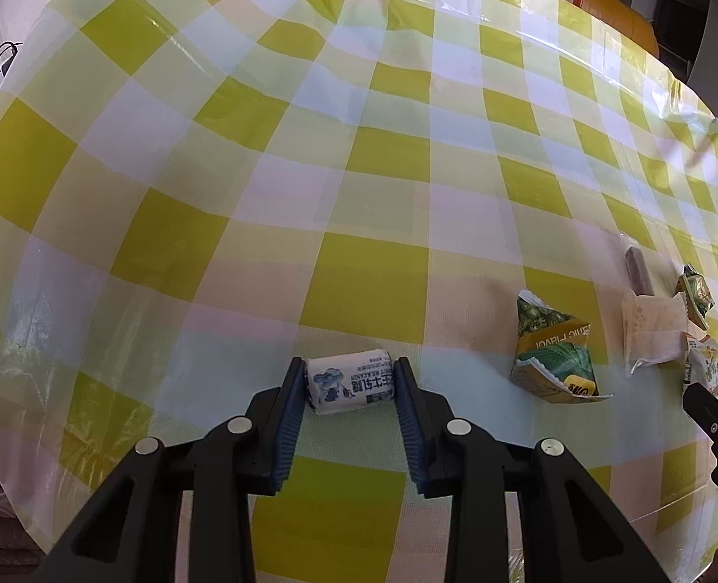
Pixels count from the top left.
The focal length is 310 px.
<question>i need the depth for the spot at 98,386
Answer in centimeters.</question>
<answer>11.0 centimeters</answer>
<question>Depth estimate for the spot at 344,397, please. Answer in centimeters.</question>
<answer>11.0 centimeters</answer>
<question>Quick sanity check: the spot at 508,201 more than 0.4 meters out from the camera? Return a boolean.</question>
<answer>false</answer>
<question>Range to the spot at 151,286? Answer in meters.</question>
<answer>0.138 meters</answer>
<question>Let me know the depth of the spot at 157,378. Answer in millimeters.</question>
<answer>119 millimeters</answer>
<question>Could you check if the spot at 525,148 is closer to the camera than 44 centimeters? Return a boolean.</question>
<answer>true</answer>
